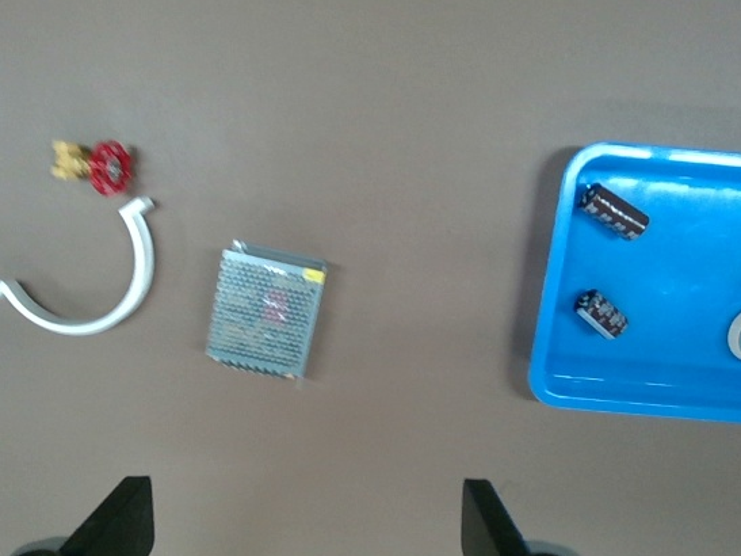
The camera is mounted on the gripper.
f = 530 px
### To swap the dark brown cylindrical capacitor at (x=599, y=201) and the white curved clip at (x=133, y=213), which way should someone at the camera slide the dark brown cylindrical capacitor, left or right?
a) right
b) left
b

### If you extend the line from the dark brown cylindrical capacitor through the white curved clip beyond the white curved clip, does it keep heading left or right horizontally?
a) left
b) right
a

